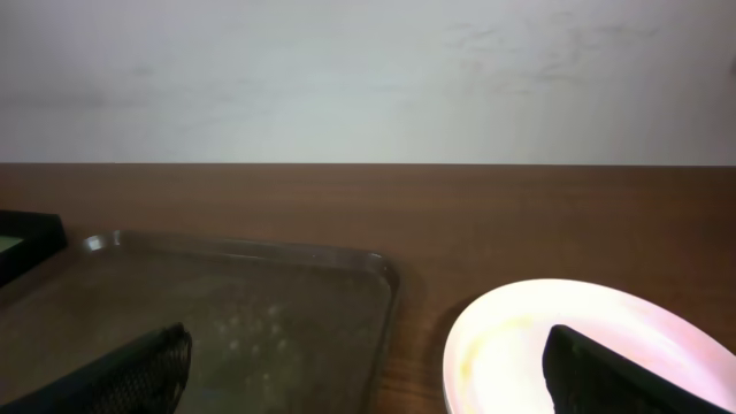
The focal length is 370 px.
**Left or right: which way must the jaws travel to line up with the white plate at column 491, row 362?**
right

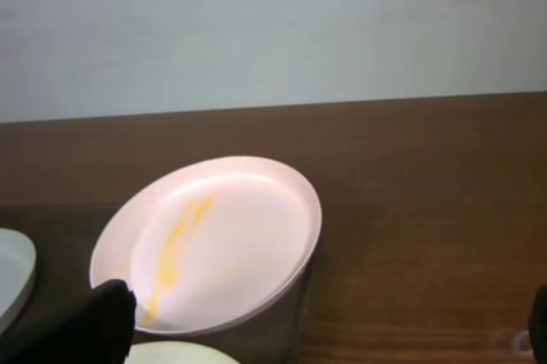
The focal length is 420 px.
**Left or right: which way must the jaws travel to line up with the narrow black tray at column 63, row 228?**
left

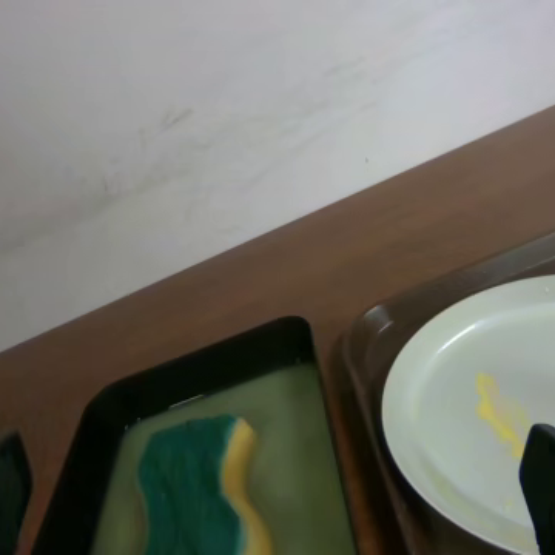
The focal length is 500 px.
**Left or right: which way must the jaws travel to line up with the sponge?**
left

